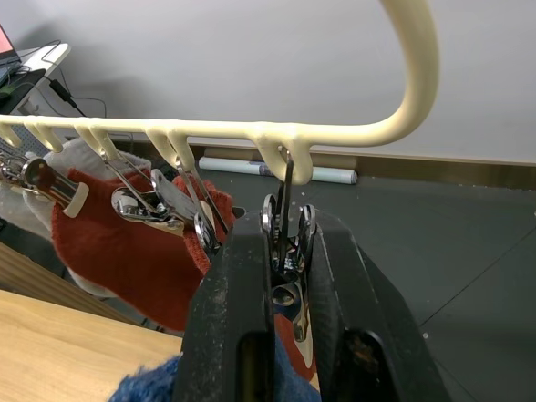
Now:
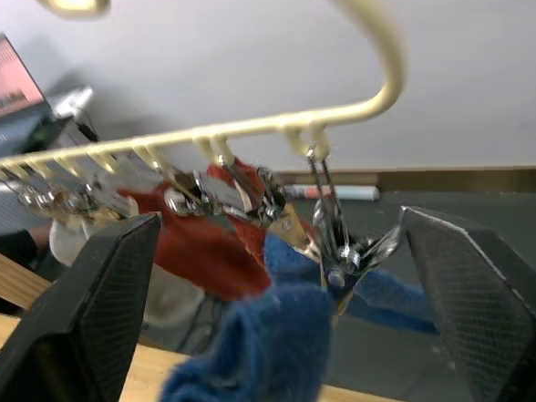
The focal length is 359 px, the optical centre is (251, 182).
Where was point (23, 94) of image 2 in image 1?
out of view
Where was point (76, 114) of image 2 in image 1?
[48, 69]
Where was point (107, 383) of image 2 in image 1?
on the gripper
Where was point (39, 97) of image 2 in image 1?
[8, 48]
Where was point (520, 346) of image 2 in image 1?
on the gripper
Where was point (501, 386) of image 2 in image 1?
on the gripper
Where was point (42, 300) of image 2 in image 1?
on the gripper
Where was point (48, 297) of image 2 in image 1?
on the gripper
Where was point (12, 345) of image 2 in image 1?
on the gripper
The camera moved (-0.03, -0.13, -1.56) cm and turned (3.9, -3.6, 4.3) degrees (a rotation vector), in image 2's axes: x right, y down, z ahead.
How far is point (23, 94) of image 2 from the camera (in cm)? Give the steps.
Match in image 1: out of view, so can't triangulate
Depth ≈ 112.8 cm
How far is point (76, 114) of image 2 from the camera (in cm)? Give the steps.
Match in image 1: (48, 69)
Lens distortion: small
With the camera's turn undone = (48, 69) rotated by (-3.9, 3.6, -4.3) degrees = (73, 112)
Shift in x = 73 - 76 = -3 px, too small to triangulate
Depth ≈ 102.5 cm
